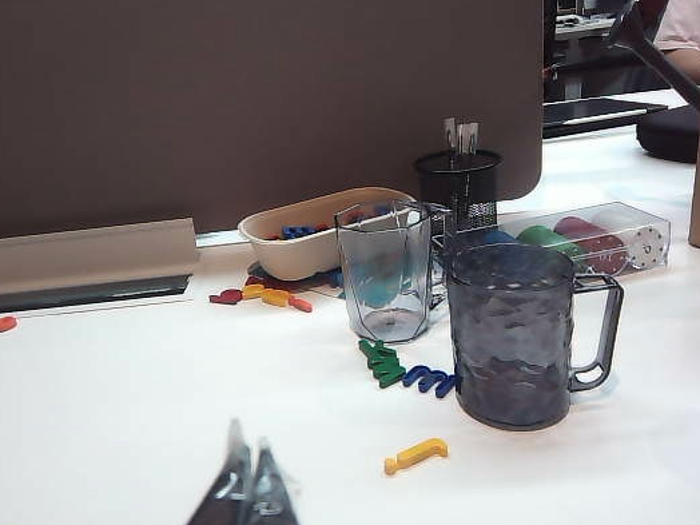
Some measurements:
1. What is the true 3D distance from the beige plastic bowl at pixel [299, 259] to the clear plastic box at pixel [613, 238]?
0.288 m
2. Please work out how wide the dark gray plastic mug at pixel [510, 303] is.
0.103 m
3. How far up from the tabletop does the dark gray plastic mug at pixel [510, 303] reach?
0.098 m
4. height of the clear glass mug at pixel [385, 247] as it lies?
0.098 m
